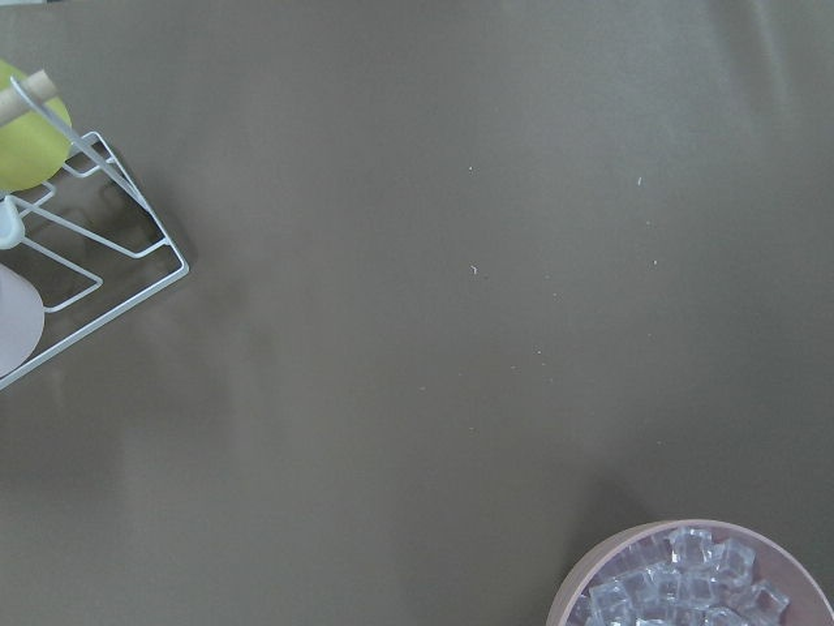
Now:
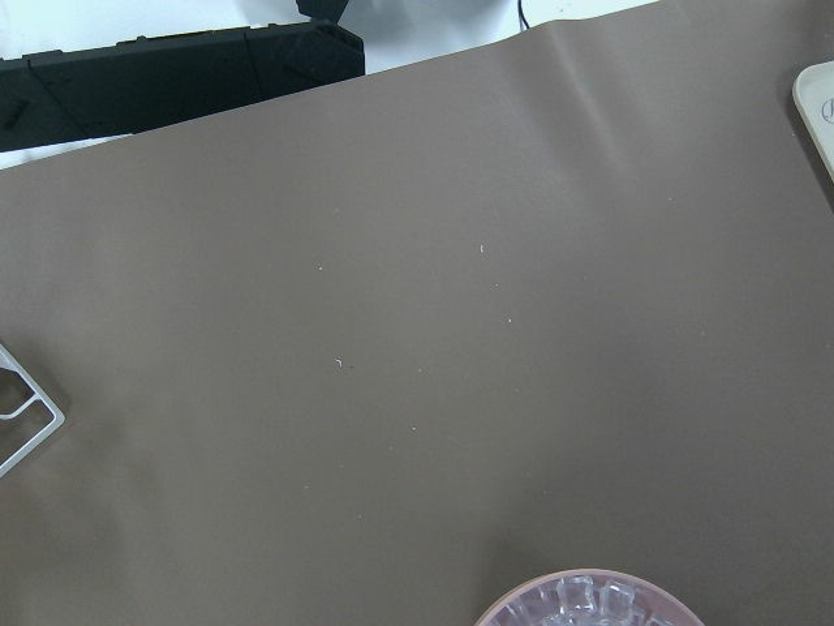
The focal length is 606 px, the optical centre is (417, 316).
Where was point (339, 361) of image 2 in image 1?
[474, 269]
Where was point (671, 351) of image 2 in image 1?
[813, 328]
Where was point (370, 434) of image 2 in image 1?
[494, 349]
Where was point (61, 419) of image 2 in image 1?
[186, 270]
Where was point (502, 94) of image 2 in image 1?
[688, 23]
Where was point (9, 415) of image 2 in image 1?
[136, 254]
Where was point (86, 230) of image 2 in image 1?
[235, 79]
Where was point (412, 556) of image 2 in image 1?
[517, 477]
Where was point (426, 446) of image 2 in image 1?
[549, 372]
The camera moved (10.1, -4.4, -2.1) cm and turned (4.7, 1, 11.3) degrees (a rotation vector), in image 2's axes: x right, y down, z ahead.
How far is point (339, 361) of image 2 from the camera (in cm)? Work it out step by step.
In image 1: (474, 269)
Lens distortion: small
With the camera's turn undone = (474, 269) rotated by (-4.7, -1, -11.3) degrees = (458, 309)
Disparity in x = 458 - 339 = 119 px
Pixels from centre = 458 - 417 = 41 px
Depth = (focal length × move right - pixels from centre × move ahead) / disparity = (606 × 10.1 - 41 × (-2.1)) / 119 = (6120.6 - (-86.1)) / 119 = 6206.7 / 119 = 52.2 cm
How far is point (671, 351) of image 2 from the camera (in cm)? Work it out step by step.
In image 1: (813, 328)
Lens distortion: small
With the camera's turn undone = (813, 328) rotated by (-4.7, -1, -11.3) degrees = (798, 301)
Disparity in x = 798 - 671 = 127 px
Pixels from centre = 798 - 417 = 381 px
Depth = (focal length × move right - pixels from centre × move ahead) / disparity = (606 × 10.1 - 381 × (-2.1)) / 127 = (6120.6 - (-800.1)) / 127 = 6920.7 / 127 = 54.5 cm
